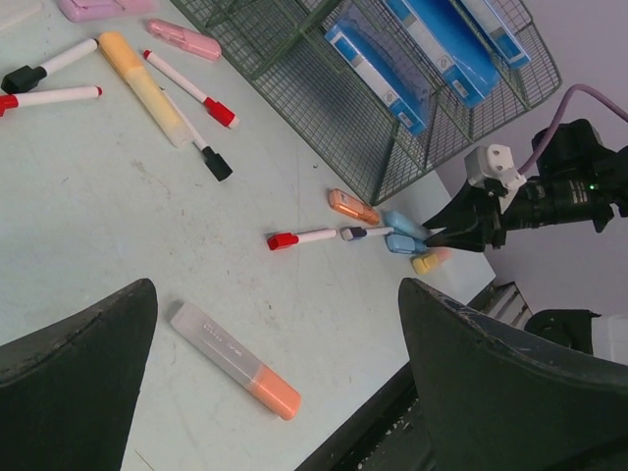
<question>If this photo were flipped upside down, would the orange highlighter at (192, 323) appear below the yellow highlighter at (123, 58)?</question>
<answer>No</answer>
<question>Would pushing the orange highlighter at (192, 323) toward the gripper mean moving it leftward in the camera's view?</question>
<answer>No</answer>
<question>Should the camera swing right or left to bring the yellow highlighter at (123, 58) toward the centre of the view?</question>
<answer>Left</answer>
<question>Seen from the camera, to align the gripper with the yellow highlighter at (123, 58), should I move the yellow highlighter at (123, 58) left or right?</question>
<answer>Right</answer>
